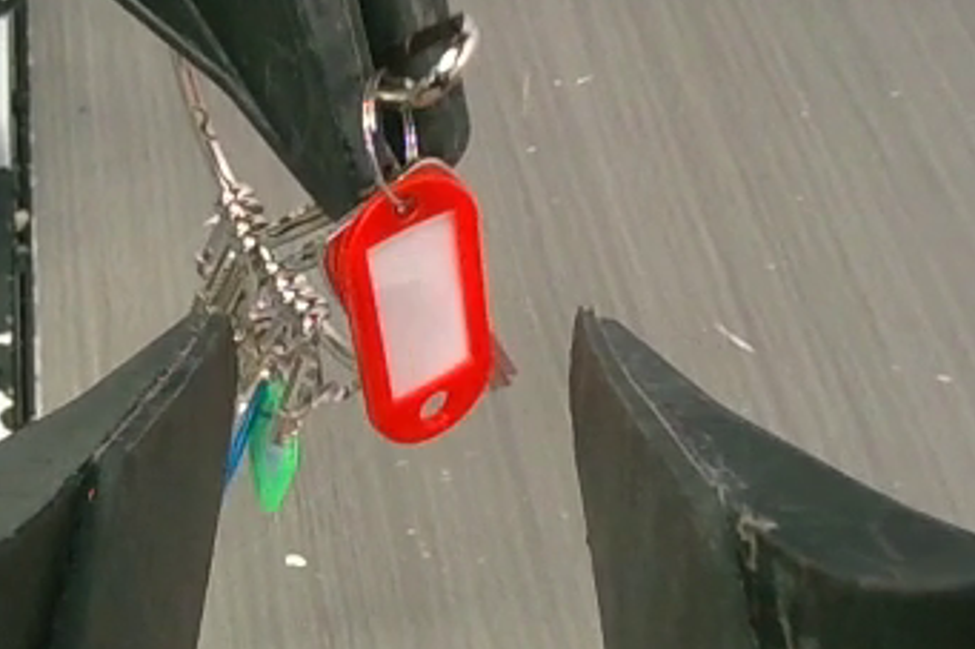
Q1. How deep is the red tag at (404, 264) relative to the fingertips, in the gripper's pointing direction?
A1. 1.3 cm

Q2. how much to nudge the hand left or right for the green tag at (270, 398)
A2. 3.0 cm to the left

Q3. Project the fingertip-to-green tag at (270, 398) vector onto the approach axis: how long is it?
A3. 4.5 cm

